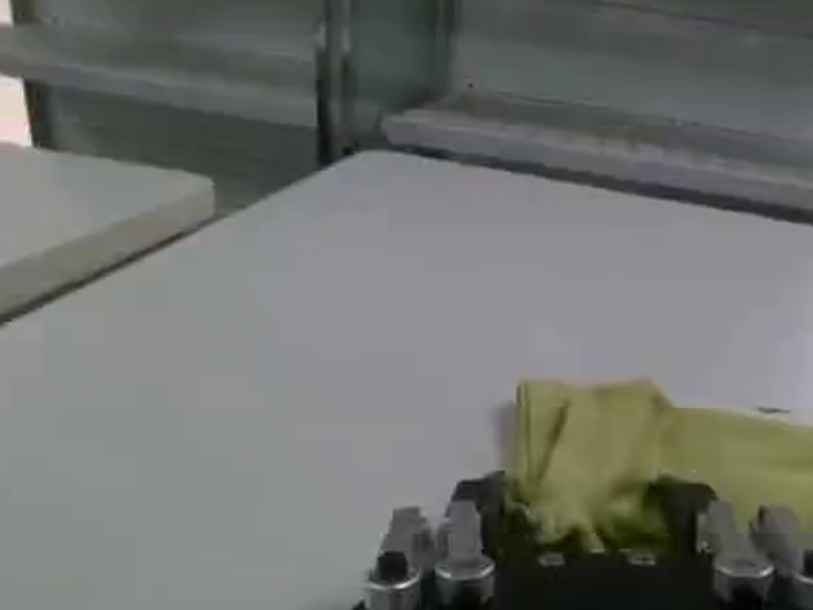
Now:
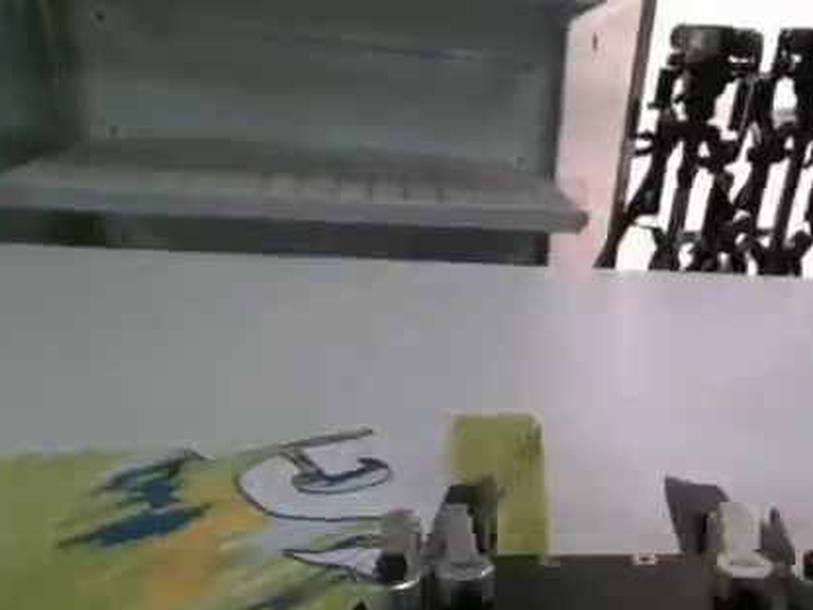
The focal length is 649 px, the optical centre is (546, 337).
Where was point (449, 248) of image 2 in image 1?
hidden
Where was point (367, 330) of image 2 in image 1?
[796, 281]
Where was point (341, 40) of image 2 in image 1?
[685, 10]
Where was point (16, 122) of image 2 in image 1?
[409, 73]
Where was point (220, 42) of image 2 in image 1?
[574, 9]
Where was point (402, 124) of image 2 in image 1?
[726, 98]
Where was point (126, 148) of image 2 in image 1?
[482, 101]
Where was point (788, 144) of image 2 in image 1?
out of view
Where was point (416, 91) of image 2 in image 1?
[747, 65]
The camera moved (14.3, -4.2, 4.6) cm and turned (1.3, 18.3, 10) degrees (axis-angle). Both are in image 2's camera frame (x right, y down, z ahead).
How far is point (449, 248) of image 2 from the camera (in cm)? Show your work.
Same point in image 1: hidden, so can't triangulate
Depth by eye ≈ 142.0 cm
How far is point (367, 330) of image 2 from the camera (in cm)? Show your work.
Same point in image 1: (796, 281)
Lens distortion: small
Without the rotation = (796, 281) rotated by (-1.3, -18.3, -10) degrees = (567, 277)
Disparity in x = 567 − 367 = 200 px
Pixels from centre = 567 − 546 = 21 px
Depth = (focal length × move right − pixels from centre × move ahead) / disparity = (649 × 14.3 − 21 × 4.6) / 200 = (9280.7 − 96.6) / 200 = 9184.1 / 200 = 45.9 cm
